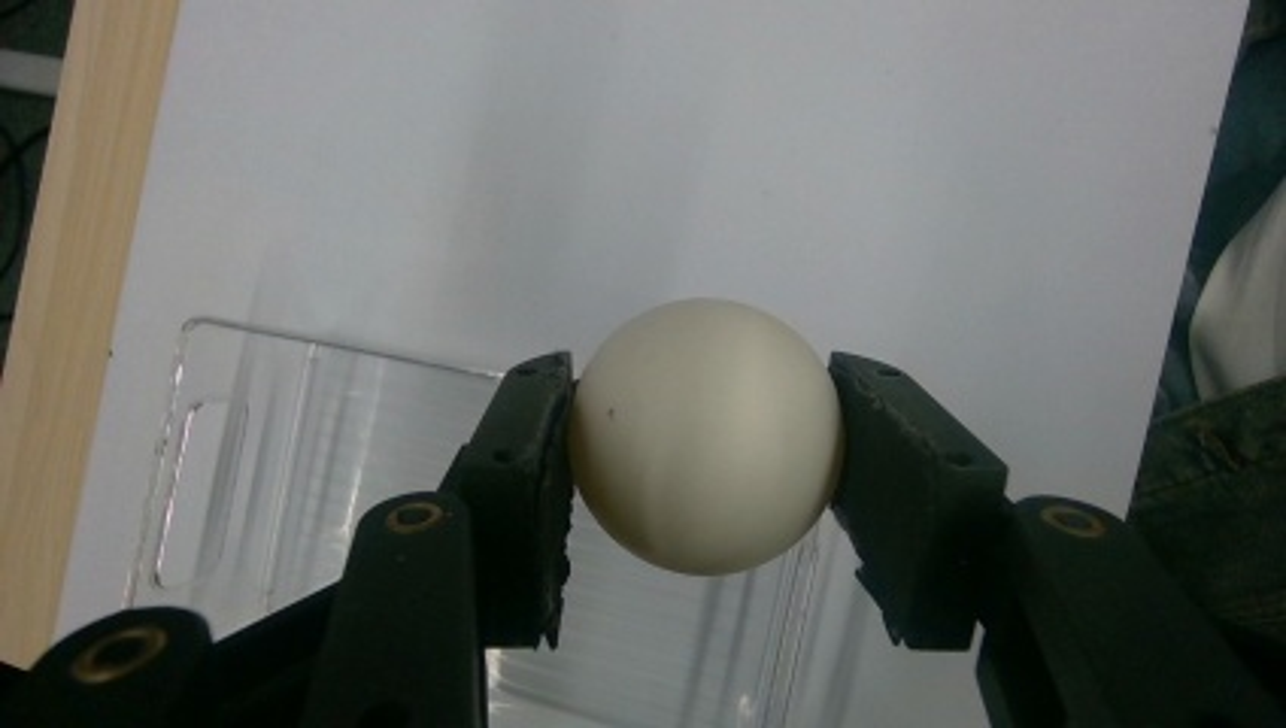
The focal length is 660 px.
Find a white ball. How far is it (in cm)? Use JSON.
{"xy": [708, 432], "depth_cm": 7.1}
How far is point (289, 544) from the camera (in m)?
0.34
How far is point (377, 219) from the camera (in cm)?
33.0
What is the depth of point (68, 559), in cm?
36.8
